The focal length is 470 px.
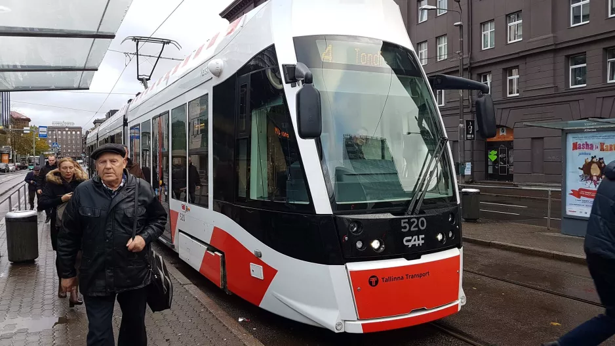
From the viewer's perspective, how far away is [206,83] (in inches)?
236

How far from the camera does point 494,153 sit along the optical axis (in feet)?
96.8

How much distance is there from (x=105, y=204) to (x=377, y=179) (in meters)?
2.28

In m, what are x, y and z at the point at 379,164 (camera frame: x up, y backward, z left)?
(0.08, -4.34, -0.67)

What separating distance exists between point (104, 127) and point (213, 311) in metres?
13.7

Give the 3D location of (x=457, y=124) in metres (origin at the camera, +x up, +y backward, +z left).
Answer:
(3.14, -30.52, -9.73)

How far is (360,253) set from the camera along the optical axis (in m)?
4.02

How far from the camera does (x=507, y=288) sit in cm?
647

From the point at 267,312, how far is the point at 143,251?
2431mm

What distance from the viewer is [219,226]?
17.9 ft

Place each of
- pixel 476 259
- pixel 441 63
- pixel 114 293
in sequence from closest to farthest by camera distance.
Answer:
1. pixel 114 293
2. pixel 476 259
3. pixel 441 63

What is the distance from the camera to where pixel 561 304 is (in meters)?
5.76

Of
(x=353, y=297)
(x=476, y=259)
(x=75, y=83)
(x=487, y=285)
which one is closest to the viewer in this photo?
(x=353, y=297)

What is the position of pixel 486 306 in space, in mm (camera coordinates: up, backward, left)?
(-1608, -5676, -2148)

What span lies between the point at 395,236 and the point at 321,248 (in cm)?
66

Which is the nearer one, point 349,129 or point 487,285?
point 349,129

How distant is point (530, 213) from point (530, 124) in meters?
5.87

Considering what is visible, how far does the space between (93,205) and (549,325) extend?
4.65 m

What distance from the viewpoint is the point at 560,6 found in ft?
80.4

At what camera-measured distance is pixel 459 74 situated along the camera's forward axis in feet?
93.9

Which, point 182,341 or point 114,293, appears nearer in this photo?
point 114,293

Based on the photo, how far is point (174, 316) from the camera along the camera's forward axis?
4879mm

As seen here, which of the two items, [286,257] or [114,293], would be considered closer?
[114,293]
